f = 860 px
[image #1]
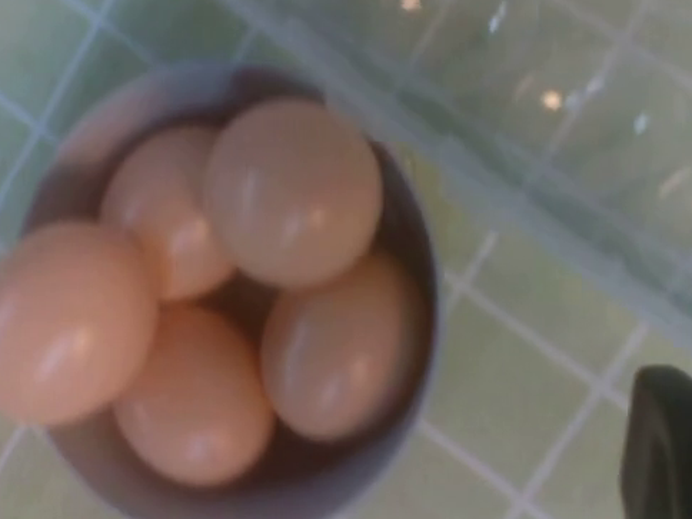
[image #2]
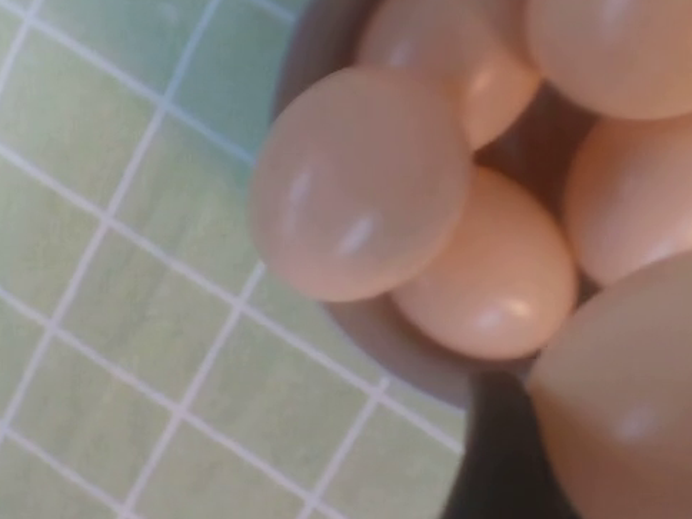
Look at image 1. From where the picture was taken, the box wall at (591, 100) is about 24.1 cm away.
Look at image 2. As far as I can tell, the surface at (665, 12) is 15.5 cm from the camera.
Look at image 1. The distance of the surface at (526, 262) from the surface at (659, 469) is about 16.0 cm.
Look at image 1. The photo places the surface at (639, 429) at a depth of 10.6 cm.
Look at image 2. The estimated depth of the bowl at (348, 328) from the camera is 19.8 cm.
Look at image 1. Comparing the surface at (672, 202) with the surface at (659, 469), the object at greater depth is the surface at (672, 202).
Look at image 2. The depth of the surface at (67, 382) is 27.3 cm.
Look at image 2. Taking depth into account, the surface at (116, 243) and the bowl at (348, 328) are 9.6 cm apart.
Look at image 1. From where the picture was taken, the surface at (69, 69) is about 28.8 cm away.
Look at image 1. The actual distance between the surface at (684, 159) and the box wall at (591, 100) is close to 3.0 cm.
